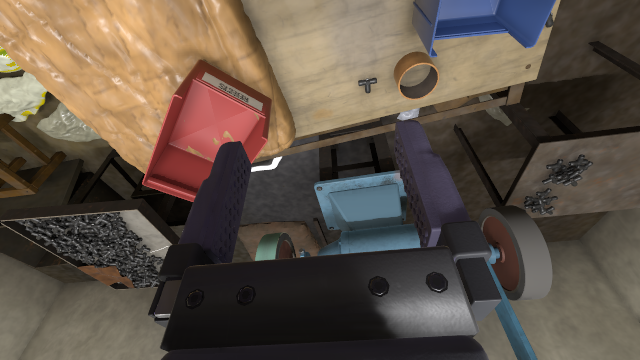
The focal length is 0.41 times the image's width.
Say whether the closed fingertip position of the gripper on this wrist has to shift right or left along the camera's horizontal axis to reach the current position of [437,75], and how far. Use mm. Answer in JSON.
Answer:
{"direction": "right", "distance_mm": 218}

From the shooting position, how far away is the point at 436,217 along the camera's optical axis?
0.09m

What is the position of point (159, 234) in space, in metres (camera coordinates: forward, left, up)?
(0.867, 0.501, -0.170)

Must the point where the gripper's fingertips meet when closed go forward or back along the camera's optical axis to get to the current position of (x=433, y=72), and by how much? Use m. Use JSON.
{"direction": "forward", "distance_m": 0.405}

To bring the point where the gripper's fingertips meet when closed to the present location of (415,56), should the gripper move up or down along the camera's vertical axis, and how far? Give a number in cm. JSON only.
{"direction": "up", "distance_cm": 21.1}

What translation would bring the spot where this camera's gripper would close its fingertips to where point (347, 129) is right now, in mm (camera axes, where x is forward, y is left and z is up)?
(855, -98, 163)

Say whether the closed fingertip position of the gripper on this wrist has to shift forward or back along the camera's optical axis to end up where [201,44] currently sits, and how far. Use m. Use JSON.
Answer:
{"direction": "forward", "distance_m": 0.332}

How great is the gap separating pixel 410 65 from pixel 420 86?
0.257ft

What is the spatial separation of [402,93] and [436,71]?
6.9 centimetres

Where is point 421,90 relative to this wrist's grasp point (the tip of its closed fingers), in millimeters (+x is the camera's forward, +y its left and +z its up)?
(427, -204, 163)

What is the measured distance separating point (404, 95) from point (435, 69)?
0.07 meters

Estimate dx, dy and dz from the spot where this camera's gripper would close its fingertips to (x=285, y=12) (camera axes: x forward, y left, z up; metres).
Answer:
(0.343, 0.058, 0.269)

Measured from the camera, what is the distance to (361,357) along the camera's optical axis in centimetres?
5.4

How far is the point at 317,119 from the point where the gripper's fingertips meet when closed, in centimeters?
52.0

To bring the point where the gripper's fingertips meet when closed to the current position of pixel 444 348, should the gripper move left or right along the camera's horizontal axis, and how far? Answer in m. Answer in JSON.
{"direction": "right", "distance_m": 0.025}

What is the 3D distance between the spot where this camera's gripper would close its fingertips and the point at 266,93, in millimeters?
440

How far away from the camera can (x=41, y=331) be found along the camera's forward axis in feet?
6.58

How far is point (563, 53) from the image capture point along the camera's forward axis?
934 millimetres

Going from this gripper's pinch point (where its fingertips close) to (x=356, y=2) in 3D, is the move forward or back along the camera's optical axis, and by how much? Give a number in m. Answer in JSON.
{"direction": "forward", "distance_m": 0.334}

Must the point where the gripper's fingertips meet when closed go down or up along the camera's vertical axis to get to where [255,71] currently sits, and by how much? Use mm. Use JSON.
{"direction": "up", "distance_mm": 178}
